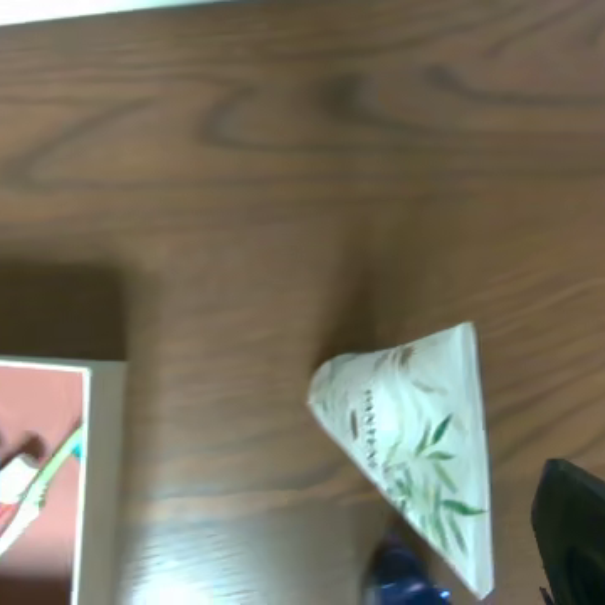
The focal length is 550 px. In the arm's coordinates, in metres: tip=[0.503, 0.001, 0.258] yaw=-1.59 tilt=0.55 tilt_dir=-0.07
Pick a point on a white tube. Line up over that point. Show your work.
White tube: pixel (415, 434)
Where the gripper would land: (252, 404)
Offset right in the image ≈ 0.054 m
Offset up in the image ≈ 0.001 m
Image right, in the arm's axes = (cos(yaw), sin(yaw)) = (cos(-1.59), sin(-1.59)) = (-0.019, -1.000)
Image up, in the arm's axes = (-sin(yaw), cos(yaw)) = (1.000, -0.019)
Move = offset right · image right + offset up · image up = 0.054 · (-0.019, -1.000) + 0.001 · (1.000, -0.019) = (0.000, -0.054) m
Target = tip + move = (0.503, 0.001) + (0.000, -0.054) = (0.503, -0.053) m
Distance to move = √(0.000² + (-0.054)²) = 0.054 m
Already lined up (within 0.02 m)? 0.054 ≥ 0.02, so no
